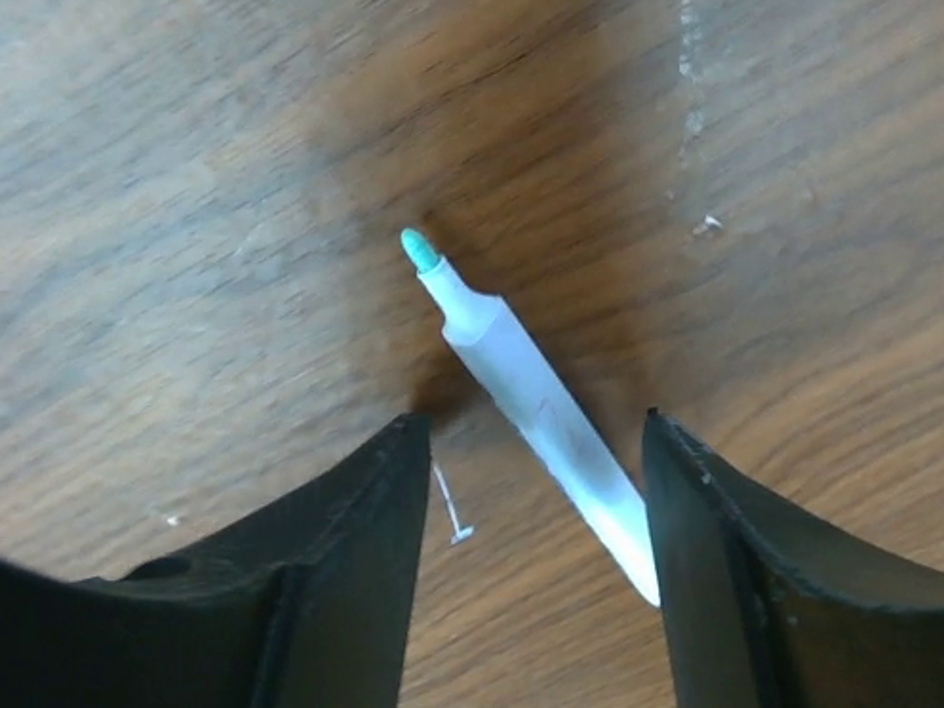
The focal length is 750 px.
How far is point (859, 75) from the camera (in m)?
0.12
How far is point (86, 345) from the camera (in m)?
0.14
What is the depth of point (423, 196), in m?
0.13
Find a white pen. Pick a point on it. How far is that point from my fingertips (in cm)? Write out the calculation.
Where the fingertips would meet: at (533, 425), depth: about 14.9 cm
White pen: at (484, 332), depth: about 13.9 cm
Forward = object depth - fingertip depth = 13.9 - 14.9 = -1.0 cm
Right of the fingertips: about -0.9 cm
Down from the fingertips: about -1.8 cm
Straight-line distance = sqrt(forward^2 + right^2 + down^2) = sqrt((-1.0)^2 + (-0.9)^2 + (-1.8)^2) = 2.2 cm
